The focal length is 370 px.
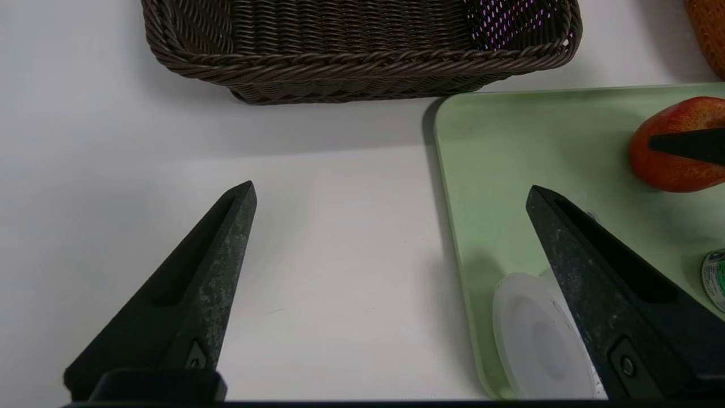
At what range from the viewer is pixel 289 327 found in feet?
0.91

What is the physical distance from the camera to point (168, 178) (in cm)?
30.0

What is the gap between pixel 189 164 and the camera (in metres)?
0.30

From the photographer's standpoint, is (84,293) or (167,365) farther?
(84,293)

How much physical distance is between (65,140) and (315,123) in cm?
20.7

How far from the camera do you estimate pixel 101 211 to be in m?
0.29

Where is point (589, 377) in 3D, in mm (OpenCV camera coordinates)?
(117, 88, 186)

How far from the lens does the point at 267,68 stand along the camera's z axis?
0.23 m

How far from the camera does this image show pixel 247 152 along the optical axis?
12.32 inches

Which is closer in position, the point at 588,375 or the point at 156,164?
the point at 588,375

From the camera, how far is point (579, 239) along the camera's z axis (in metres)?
0.09

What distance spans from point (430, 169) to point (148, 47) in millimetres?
281

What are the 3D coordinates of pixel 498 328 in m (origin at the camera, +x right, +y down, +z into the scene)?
(0.105, 0.094, 0.280)

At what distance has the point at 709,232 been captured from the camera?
0.34m

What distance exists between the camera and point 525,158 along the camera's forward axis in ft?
1.11

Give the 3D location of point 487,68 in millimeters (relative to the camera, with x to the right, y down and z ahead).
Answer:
(86, -94, 249)

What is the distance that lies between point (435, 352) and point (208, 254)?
240 millimetres

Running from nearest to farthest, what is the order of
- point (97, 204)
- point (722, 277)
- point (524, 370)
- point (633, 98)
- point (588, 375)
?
1. point (588, 375)
2. point (524, 370)
3. point (97, 204)
4. point (722, 277)
5. point (633, 98)

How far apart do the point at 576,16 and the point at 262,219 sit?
0.28 m

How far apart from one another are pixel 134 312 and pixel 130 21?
1.215ft

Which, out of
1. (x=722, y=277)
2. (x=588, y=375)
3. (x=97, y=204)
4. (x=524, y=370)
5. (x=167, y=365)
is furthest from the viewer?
(x=722, y=277)

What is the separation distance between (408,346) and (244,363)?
0.405 ft
